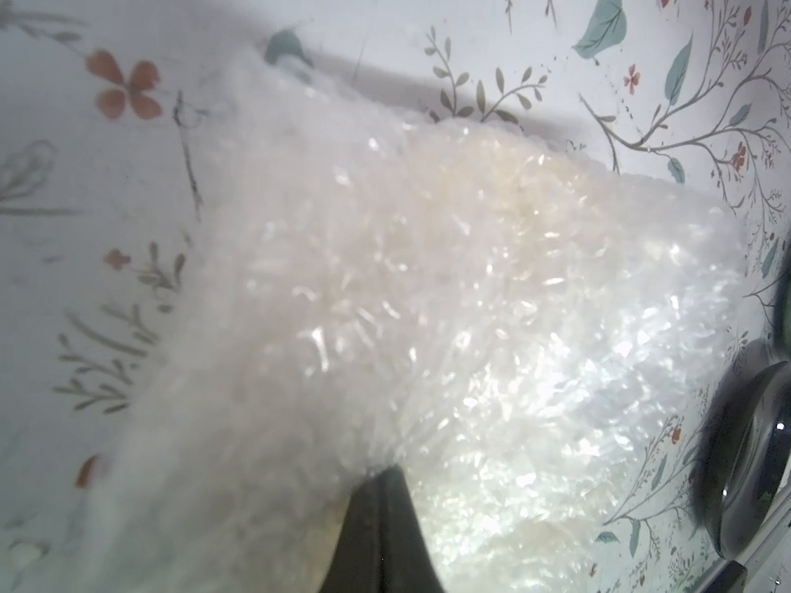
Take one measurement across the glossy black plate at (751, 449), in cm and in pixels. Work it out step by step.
Physical size ≈ 14.2 cm
Opposite edges: (716, 548), (781, 362)
Apparent size = √((781 − 716)² + (548 − 362)²) = 197 px
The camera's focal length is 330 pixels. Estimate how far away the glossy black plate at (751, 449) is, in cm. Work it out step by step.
Depth = focal length × physical size / apparent size = 330 × 14.2 / 197 = 23.8 cm
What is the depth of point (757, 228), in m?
0.21
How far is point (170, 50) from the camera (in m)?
0.07
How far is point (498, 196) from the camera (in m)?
0.11
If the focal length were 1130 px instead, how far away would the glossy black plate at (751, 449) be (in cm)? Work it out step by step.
Depth = focal length × physical size / apparent size = 1130 × 14.2 / 197 = 81.5 cm
